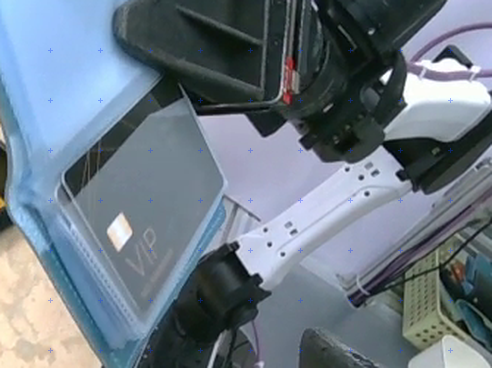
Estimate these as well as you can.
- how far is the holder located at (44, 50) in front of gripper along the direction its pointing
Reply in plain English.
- About 0.058 meters.
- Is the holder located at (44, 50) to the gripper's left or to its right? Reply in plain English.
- From what I can see, left.
